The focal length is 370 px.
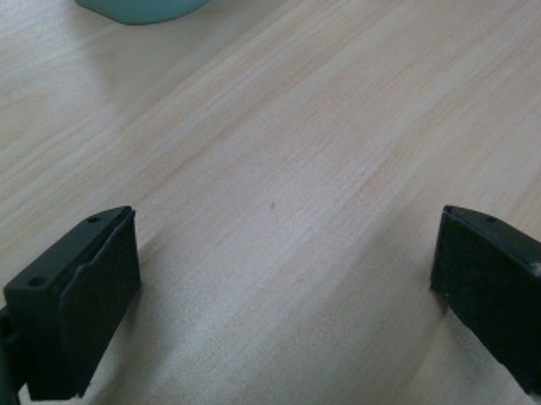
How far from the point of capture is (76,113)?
0.130 m

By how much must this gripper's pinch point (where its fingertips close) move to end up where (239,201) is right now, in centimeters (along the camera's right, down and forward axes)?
(-1.3, -0.8, 0.4)

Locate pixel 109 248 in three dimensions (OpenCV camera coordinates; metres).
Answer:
(-0.034, 0.010, 0.075)

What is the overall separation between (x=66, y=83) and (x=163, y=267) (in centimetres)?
8.6

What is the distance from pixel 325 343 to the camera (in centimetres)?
9.9

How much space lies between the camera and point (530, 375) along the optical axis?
67mm

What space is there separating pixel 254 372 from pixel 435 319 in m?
0.052

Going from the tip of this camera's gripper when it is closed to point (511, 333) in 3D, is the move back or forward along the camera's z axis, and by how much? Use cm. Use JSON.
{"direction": "back", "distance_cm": 4.3}

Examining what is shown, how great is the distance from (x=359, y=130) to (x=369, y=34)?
52mm

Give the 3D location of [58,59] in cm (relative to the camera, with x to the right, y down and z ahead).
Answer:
(-8.5, -5.7, 14.2)

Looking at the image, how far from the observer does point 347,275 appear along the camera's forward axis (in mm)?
108

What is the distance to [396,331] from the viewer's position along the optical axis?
0.333ft

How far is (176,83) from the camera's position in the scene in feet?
0.457

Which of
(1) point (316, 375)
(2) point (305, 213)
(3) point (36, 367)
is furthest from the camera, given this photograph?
(2) point (305, 213)

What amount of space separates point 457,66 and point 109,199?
0.141 meters

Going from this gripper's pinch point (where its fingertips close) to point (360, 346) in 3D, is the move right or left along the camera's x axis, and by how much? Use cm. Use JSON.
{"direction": "right", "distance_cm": 2.1}

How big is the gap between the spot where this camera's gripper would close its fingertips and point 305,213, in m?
0.009

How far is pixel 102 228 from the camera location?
0.077 m

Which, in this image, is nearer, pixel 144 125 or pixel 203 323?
pixel 203 323

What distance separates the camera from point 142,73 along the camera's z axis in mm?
141

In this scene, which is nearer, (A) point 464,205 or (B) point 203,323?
(B) point 203,323

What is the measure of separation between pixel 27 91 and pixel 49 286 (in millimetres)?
109

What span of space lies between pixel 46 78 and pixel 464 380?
0.171 meters

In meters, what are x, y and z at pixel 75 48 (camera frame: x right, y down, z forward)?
(-0.080, -0.063, 0.145)

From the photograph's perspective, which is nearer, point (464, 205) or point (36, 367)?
point (36, 367)

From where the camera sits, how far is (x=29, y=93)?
0.134 metres

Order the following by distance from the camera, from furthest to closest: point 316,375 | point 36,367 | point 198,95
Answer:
point 198,95 > point 316,375 > point 36,367
